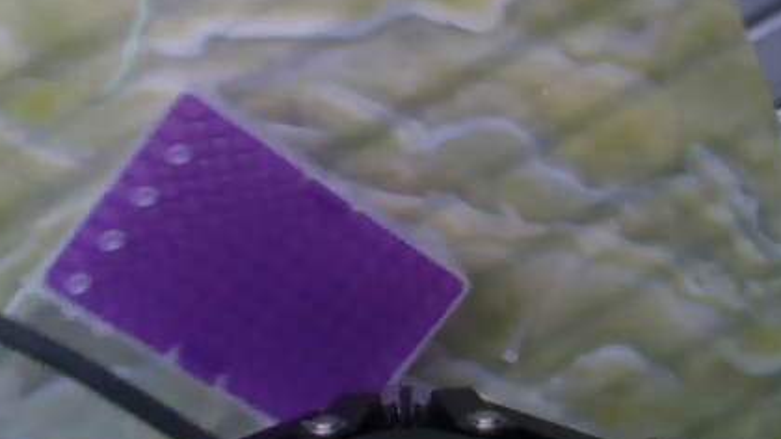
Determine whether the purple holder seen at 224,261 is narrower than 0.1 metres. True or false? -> True.
